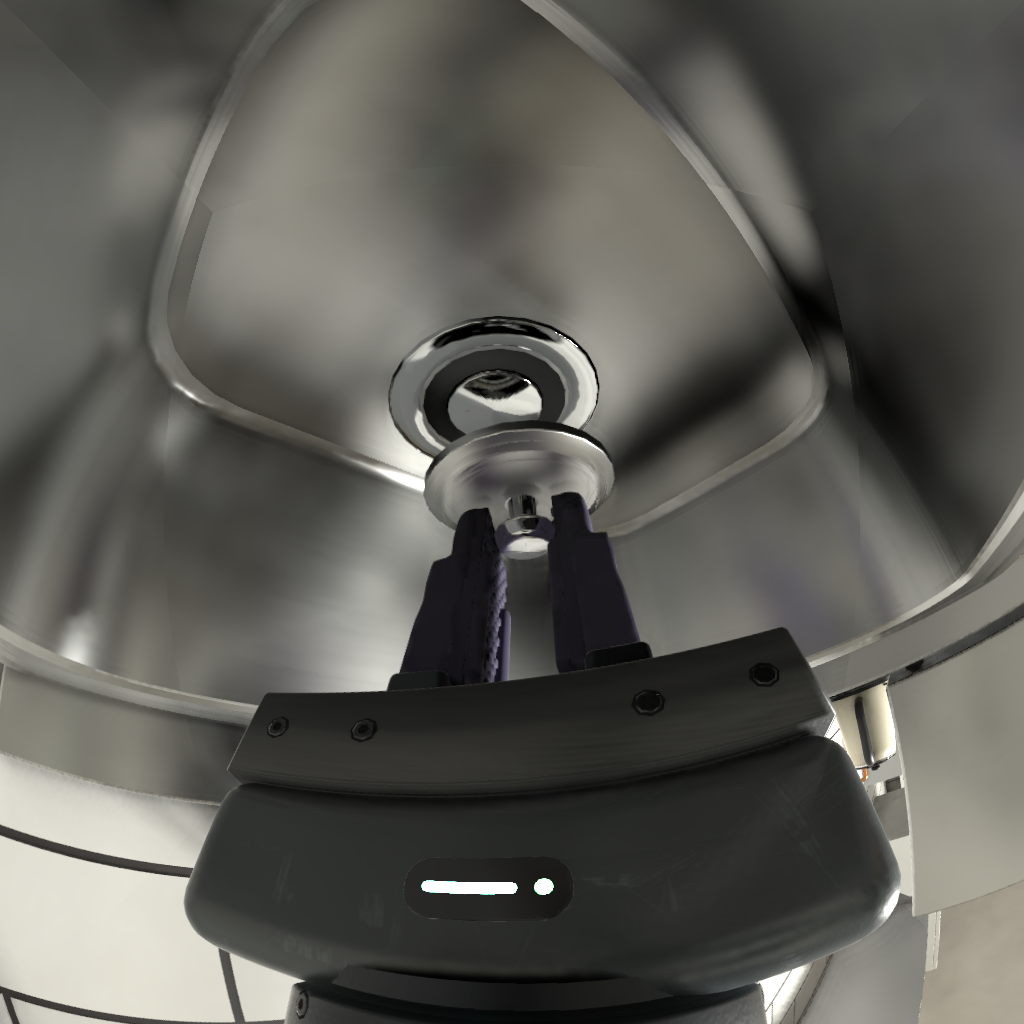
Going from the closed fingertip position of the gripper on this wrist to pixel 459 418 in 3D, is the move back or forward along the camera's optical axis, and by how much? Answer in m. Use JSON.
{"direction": "forward", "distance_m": 0.035}

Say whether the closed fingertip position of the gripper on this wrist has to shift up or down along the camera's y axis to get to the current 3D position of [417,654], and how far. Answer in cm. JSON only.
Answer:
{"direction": "down", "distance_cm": 2.2}

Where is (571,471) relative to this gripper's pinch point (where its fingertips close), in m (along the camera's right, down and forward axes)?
(0.014, -0.021, -0.011)

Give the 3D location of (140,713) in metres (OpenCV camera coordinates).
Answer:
(-0.190, 0.103, 0.153)

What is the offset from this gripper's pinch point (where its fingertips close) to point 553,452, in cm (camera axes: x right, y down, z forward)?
(0.7, -2.6, -2.0)

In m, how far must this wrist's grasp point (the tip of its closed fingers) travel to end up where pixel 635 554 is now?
0.156

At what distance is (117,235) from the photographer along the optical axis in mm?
66

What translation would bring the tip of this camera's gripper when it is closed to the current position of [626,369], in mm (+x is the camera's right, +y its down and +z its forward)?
(43, -68, 23)

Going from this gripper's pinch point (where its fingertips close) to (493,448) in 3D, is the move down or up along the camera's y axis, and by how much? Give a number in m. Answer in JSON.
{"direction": "up", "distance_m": 0.027}

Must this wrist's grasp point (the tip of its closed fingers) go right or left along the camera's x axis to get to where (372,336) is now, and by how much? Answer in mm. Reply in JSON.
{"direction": "left", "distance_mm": 57}

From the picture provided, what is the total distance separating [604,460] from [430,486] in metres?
0.058

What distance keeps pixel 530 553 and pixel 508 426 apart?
0.043m

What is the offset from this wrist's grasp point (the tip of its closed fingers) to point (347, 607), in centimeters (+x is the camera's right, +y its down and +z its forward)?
(-7.6, 3.3, 2.6)

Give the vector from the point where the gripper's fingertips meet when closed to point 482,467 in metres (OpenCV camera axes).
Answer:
(-0.014, -0.022, -0.017)

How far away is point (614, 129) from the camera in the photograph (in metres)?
0.091

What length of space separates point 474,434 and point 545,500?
0.038 meters

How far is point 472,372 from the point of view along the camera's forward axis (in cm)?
17.0

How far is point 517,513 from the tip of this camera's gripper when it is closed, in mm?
11

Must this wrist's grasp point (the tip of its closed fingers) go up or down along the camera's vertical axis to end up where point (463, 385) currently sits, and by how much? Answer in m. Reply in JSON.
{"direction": "up", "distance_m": 0.059}

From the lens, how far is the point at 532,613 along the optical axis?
0.831 feet
